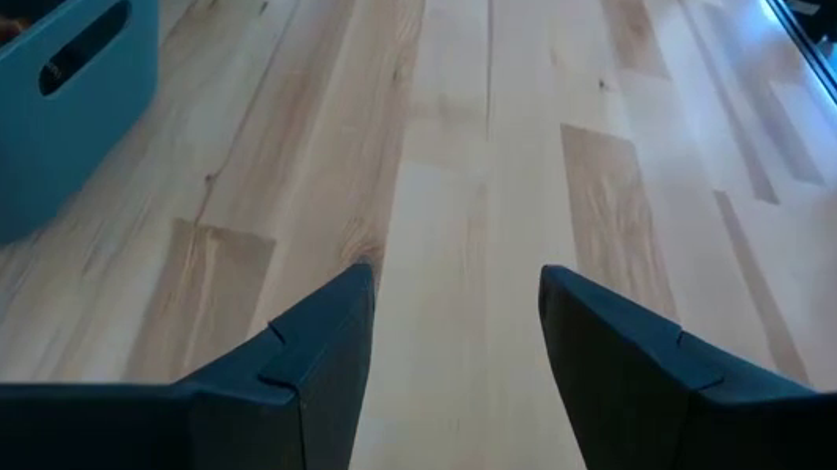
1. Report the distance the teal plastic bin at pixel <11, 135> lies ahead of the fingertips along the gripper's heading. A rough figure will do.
Approx. 5 cm.
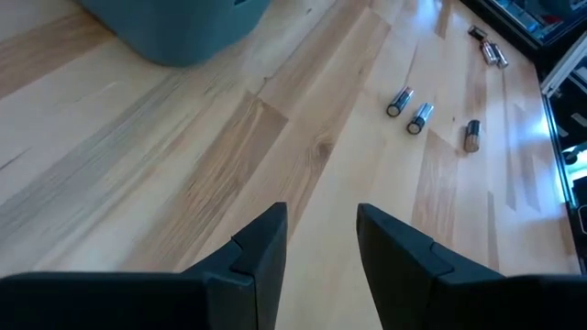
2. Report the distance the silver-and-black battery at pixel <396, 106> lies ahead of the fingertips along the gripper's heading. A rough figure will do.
Approx. 21 cm.
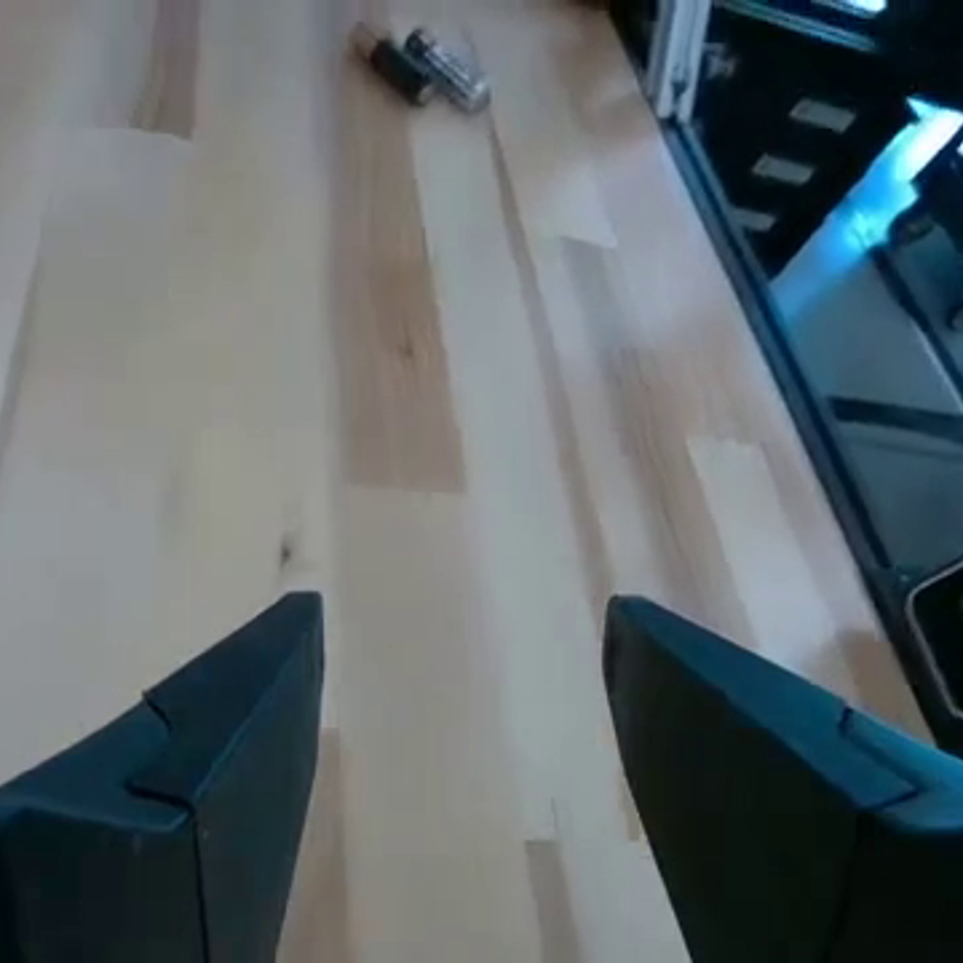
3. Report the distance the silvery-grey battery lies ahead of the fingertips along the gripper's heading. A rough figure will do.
Approx. 33 cm.
